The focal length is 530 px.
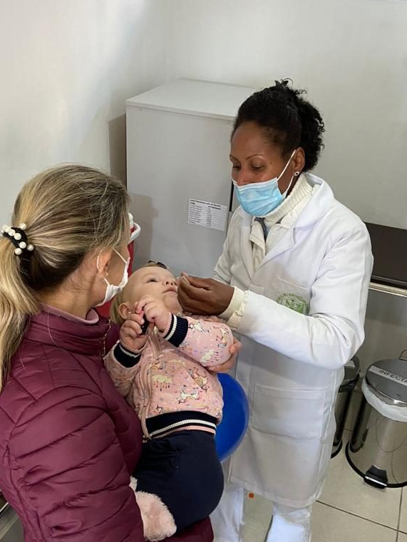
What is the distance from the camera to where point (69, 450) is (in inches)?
32.6

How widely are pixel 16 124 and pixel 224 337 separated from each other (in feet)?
3.18

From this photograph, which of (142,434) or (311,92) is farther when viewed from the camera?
(311,92)

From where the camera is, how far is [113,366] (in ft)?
4.31

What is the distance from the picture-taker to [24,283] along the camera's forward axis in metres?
0.93

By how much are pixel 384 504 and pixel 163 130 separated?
189cm

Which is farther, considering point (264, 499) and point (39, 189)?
point (264, 499)

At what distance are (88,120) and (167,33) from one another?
77 centimetres

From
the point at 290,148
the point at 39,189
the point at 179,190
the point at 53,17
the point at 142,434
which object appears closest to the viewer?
the point at 39,189

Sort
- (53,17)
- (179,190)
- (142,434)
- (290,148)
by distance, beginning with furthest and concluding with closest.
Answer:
1. (179,190)
2. (53,17)
3. (290,148)
4. (142,434)

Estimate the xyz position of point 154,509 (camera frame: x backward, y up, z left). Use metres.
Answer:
(-1.02, -0.46, 0.10)

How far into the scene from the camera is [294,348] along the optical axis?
4.48 feet

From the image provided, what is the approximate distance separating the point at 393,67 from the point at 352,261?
4.08 feet

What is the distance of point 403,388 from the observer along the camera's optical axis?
237cm

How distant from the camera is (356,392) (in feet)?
9.31

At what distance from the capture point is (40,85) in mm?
1756

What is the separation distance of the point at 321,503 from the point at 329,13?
2.11m

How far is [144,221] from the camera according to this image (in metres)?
2.31

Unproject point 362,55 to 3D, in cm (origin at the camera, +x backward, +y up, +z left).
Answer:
(-229, 90, -67)

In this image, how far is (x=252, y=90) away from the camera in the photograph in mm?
2401

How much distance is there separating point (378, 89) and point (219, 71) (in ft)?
2.38

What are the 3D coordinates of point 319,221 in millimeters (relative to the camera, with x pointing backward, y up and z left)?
(-1476, 135, -319)

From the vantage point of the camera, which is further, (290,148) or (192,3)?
(192,3)
